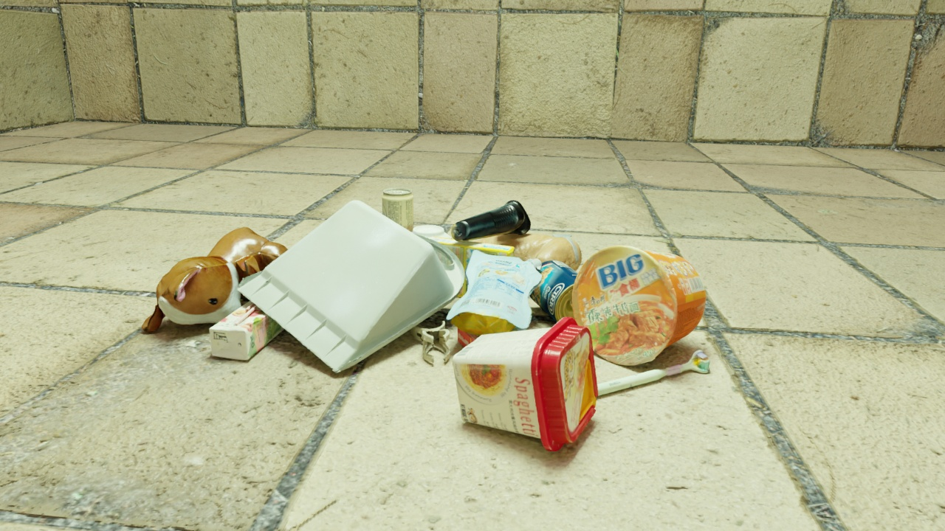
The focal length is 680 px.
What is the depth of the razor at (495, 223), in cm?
108.7
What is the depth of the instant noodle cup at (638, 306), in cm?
88.0
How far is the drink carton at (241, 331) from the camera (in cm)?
89.2
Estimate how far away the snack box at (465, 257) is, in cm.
105.9
